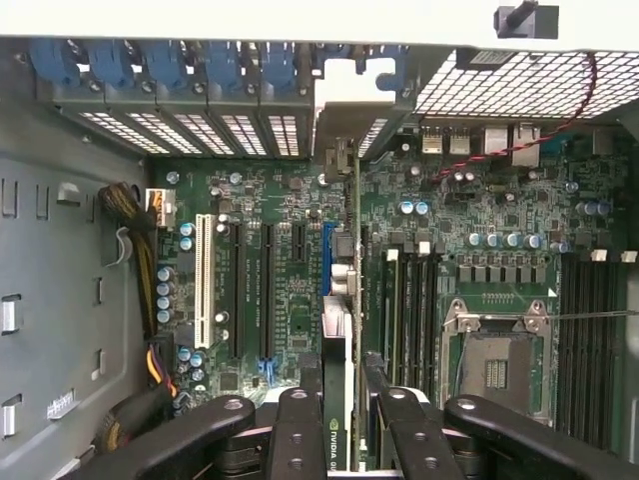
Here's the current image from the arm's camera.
<question>Estimate how far from the lens the gpu at <340, 380> is.</question>
<answer>Approx. 13.9 centimeters.</answer>
<question>From the camera, how far is the green motherboard at <290, 290>?</question>
<answer>Approx. 26.3 centimeters.</answer>
<question>Is the surface at <184, 19> farther from the camera than the surface at <495, 179>, or is it the other way around?</question>
<answer>The surface at <495, 179>.</answer>
<question>Give me the range from the camera to the surface at <584, 50>.</question>
<answer>Approx. 11.7 centimeters.</answer>
